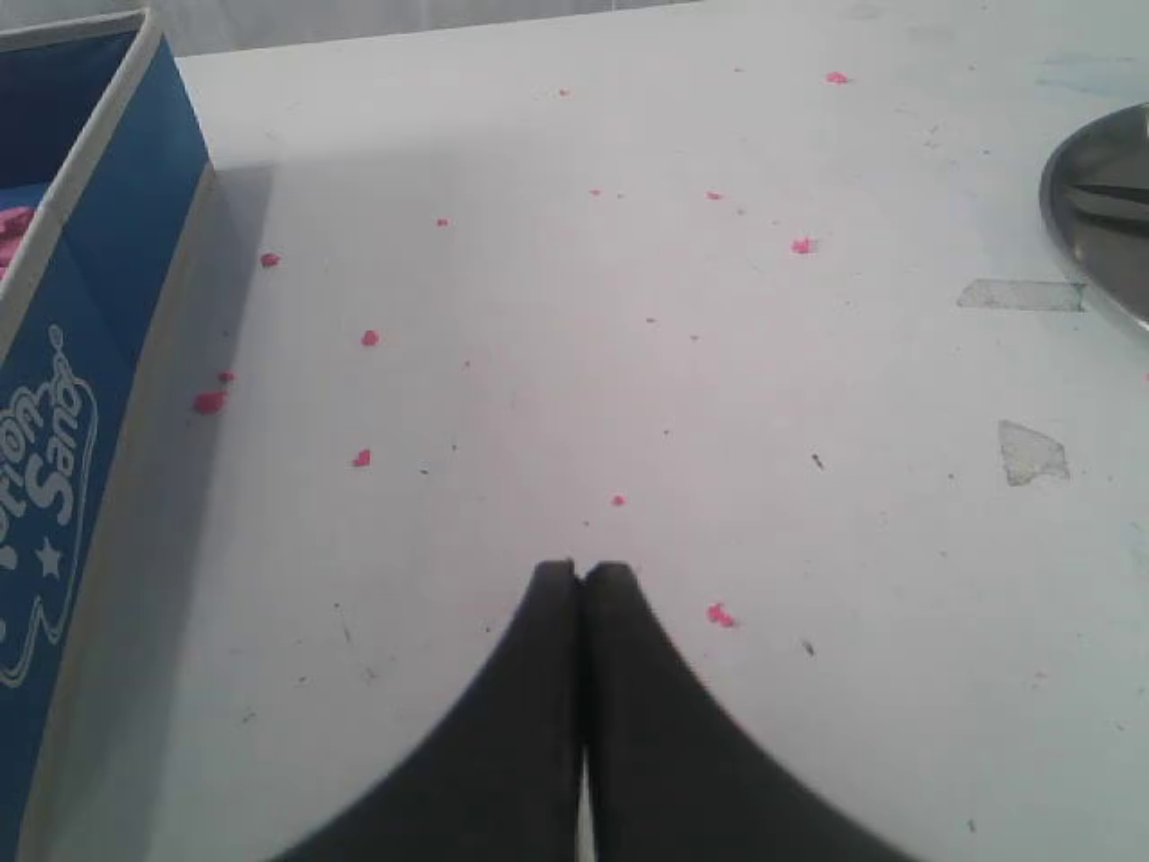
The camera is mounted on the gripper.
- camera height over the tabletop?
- roughly 23.1 cm
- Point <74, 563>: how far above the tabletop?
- roughly 1.7 cm
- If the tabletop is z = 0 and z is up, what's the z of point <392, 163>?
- roughly 0.0 cm
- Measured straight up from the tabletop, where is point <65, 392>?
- roughly 4.9 cm
